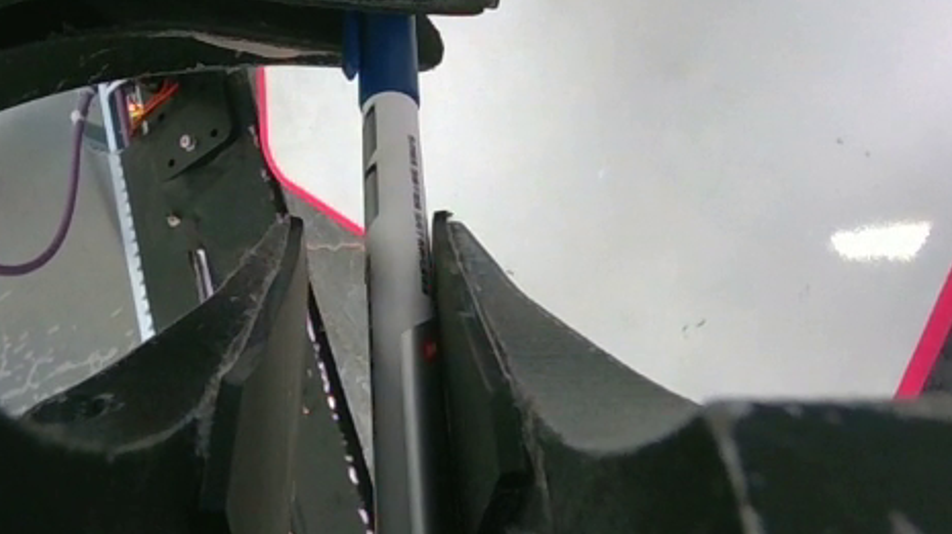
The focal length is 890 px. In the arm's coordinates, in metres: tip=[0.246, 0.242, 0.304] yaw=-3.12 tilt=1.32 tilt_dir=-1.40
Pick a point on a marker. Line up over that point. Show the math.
Marker: pixel (385, 86)
Where the gripper would land: (369, 239)
Gap right in the image ≈ 0.005 m
Gap up in the image ≈ 0.027 m
Image right, in the arm's axes = (cos(yaw), sin(yaw)) = (cos(-3.12), sin(-3.12)) = (-1.000, -0.022)
Image up, in the arm's axes = (-sin(yaw), cos(yaw)) = (0.022, -1.000)
Move = gap right × image right + gap up × image up = 0.005 × (-1.000, -0.022) + 0.027 × (0.022, -1.000) = (-0.004, -0.027) m
New position = tip + move = (0.246, 0.242) + (-0.004, -0.027) = (0.242, 0.215) m
Distance to move = √((-0.004)² + (-0.027)²) = 0.027 m
Lined up before moving (within 0.02 m)? 0.027 ≥ 0.02, so no
